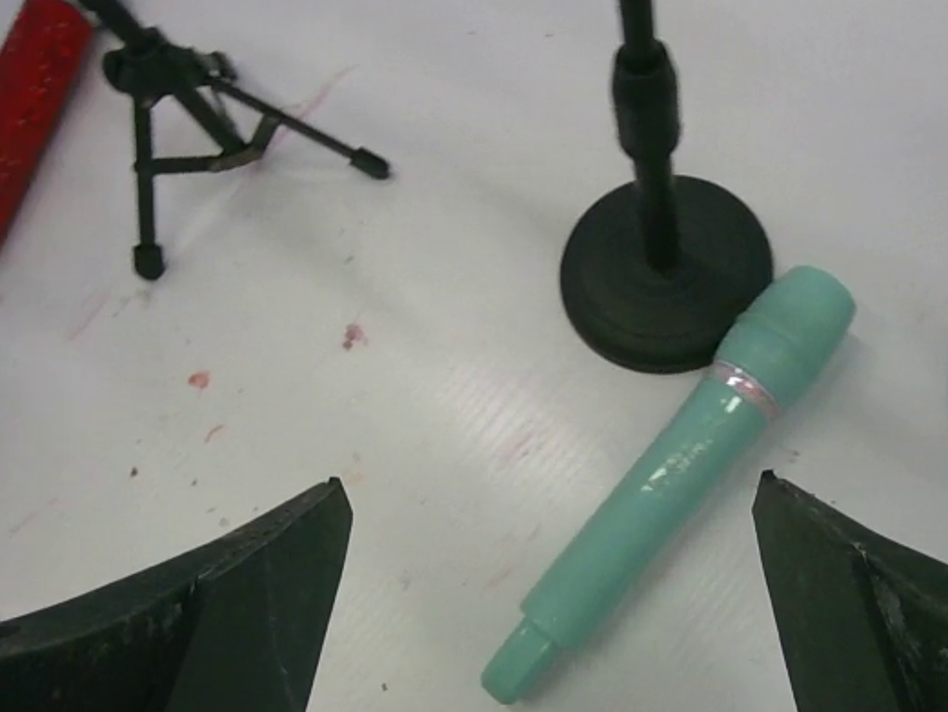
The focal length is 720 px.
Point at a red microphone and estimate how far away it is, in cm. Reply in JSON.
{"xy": [48, 44], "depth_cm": 47.0}
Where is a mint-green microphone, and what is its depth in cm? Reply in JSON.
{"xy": [779, 345], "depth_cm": 30.9}
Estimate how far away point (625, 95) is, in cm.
24.3
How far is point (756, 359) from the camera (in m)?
0.310
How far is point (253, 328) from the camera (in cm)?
40.4
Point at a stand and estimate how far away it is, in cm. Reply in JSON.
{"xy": [666, 257], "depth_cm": 34.6}
